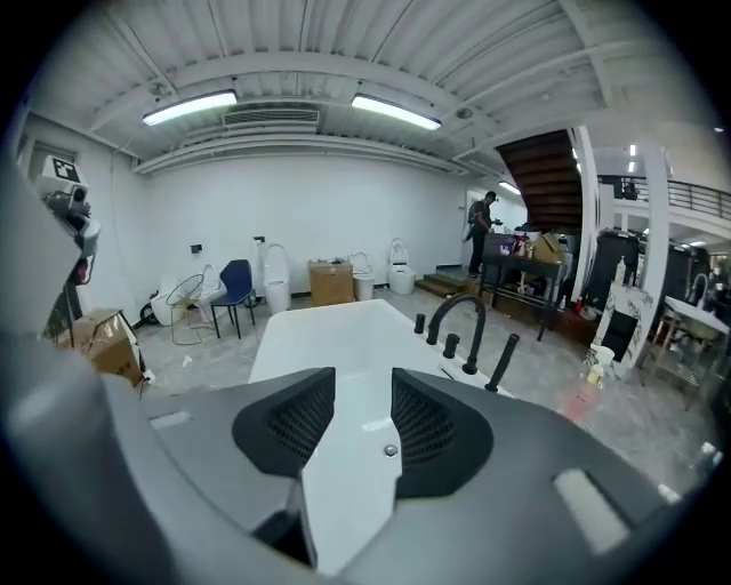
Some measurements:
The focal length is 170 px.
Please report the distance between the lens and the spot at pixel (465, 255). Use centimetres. around 432.6 cm
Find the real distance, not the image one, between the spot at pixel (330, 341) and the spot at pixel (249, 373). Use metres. around 0.959 m
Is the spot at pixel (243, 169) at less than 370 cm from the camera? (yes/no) yes
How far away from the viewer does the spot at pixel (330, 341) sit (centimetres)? around 97.7 cm
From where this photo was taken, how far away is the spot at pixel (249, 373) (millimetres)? around 1252 mm
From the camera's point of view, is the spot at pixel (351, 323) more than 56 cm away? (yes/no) yes
